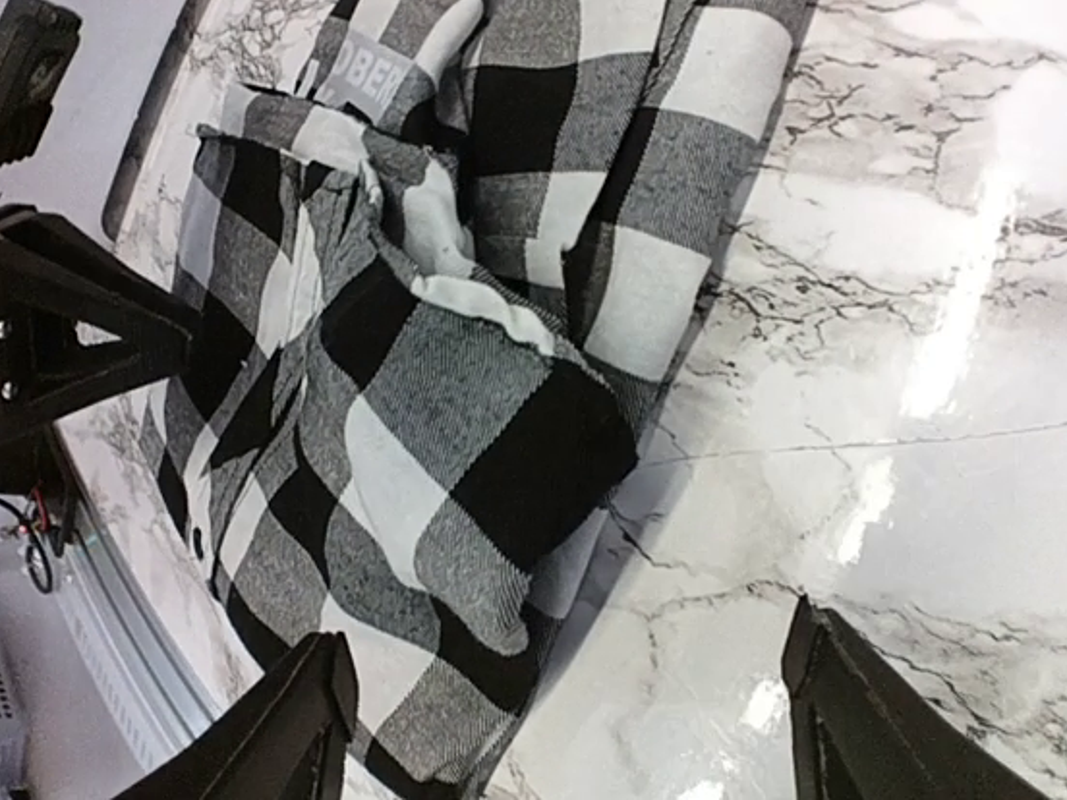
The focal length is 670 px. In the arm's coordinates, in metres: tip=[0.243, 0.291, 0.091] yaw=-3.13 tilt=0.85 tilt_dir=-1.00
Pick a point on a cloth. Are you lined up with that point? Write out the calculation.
Cloth: pixel (445, 248)
Where the gripper would land if lowered straight down: (715, 591)
Error right in the image ≈ -0.048 m
Error up in the image ≈ 0.088 m
Image right, in the arm's axes = (cos(yaw), sin(yaw)) = (cos(-3.13), sin(-3.13)) = (-1.000, -0.012)
Image up, in the arm's axes = (-sin(yaw), cos(yaw)) = (0.012, -1.000)
Move = error right × image right + error up × image up = -0.048 × (-1.000, -0.012) + 0.088 × (0.012, -1.000) = (0.049, -0.087) m
Goal = tip + move = (0.243, 0.291) + (0.049, -0.087) = (0.292, 0.204) m
Distance to move = √(0.049² + (-0.087)²) = 0.100 m
Lined up (within 0.02 m)? 0.100 ≥ 0.02, so no
